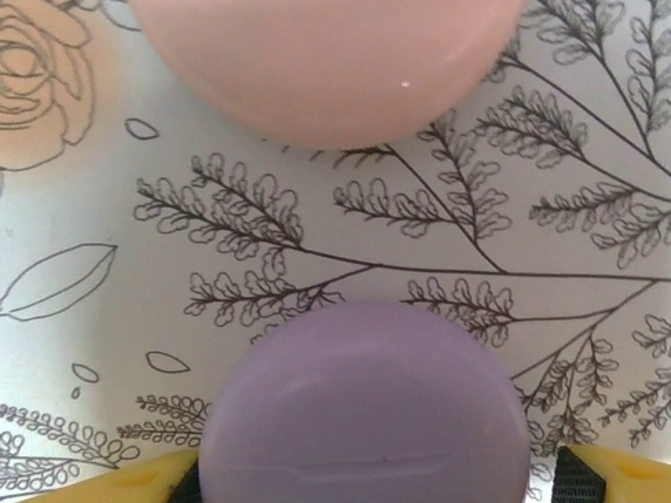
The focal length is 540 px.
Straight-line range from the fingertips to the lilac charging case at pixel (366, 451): 22 mm.
